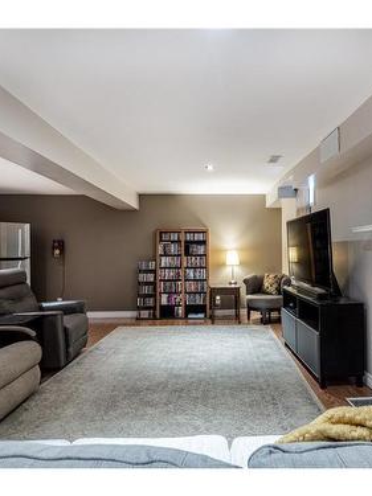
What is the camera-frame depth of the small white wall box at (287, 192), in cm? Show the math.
Edges: (277, 192), (297, 191)
True span across the line of sight ≈ 30.0 cm
Apparent span = √((297 - 277)² + (192 - 191)²) = 20 px
Focal length ≈ 350 px
Distance = focal length × true span / apparent span = 350 × 30.0 / 20 = 525.0 cm
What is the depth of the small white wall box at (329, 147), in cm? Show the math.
Edges: (338, 127), (320, 162)
True span across the line of sight ≈ 37.8 cm
Apparent span = √((338 - 320)² + (162 - 127)²) = 39 px
Distance = focal length × true span / apparent span = 350 × 37.8 / 39 = 339.2 cm
